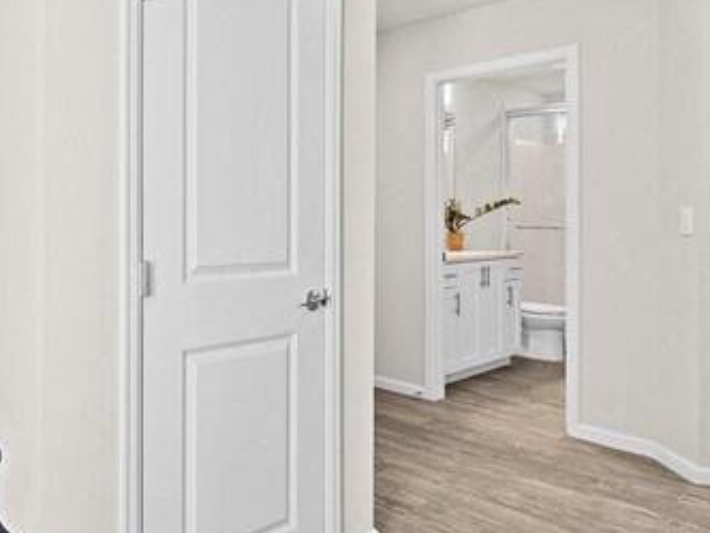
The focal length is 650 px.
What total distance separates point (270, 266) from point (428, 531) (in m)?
1.34

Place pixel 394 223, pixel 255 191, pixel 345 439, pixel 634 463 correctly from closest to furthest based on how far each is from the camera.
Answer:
pixel 255 191 < pixel 345 439 < pixel 634 463 < pixel 394 223

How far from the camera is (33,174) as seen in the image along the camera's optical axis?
147cm

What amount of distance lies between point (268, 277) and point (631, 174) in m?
2.44

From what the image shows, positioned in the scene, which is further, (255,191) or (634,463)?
(634,463)

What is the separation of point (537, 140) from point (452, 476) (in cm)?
404

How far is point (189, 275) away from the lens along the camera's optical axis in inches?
70.6

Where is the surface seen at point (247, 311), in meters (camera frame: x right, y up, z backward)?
(-0.34, -0.13, -1.96)

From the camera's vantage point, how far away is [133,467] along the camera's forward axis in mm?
1674

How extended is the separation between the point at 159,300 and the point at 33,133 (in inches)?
21.5

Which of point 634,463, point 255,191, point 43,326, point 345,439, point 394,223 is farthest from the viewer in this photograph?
point 394,223

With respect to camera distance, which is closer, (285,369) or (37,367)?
(37,367)

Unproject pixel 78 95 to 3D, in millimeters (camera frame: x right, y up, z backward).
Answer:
(-690, 425, -1496)

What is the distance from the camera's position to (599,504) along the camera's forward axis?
10.1ft

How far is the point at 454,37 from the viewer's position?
4.30m

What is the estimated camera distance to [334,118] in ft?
7.23

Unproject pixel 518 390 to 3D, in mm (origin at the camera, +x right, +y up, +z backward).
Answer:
(1125, -862, -4892)

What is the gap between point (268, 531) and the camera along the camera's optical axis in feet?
6.87

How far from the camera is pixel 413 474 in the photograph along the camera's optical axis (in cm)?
328

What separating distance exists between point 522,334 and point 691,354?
8.28ft

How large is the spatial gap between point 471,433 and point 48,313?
2913 millimetres

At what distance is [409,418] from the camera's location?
4.13 metres
